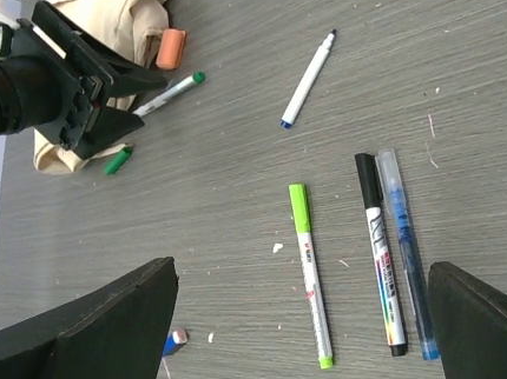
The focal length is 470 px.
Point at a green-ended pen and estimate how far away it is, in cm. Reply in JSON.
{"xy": [298, 200], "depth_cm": 35.8}
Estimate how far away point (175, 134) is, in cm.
48.0
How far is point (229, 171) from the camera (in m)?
0.424
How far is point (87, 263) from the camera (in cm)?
54.9
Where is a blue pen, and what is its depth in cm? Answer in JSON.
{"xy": [388, 161], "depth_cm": 32.0}
